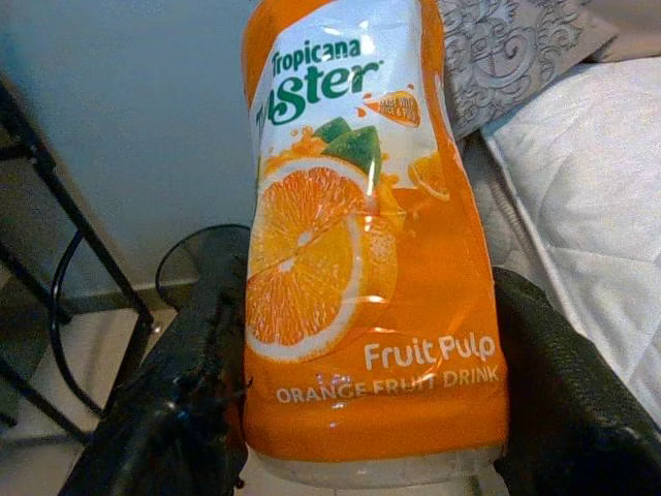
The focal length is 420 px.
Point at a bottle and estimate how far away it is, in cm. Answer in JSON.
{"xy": [362, 249], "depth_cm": 6.6}
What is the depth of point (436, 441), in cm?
6.2
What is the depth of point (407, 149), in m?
0.073
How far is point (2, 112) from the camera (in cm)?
71.7
